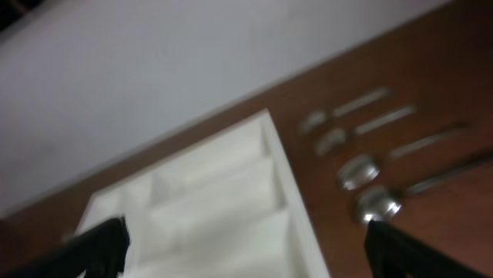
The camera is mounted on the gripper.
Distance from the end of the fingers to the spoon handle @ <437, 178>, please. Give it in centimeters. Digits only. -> 30.8
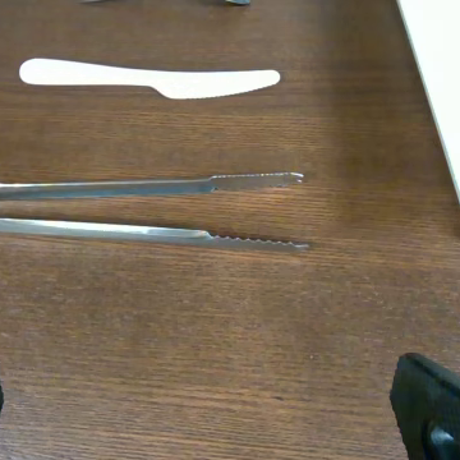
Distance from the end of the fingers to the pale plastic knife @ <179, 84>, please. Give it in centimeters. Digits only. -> 21.5
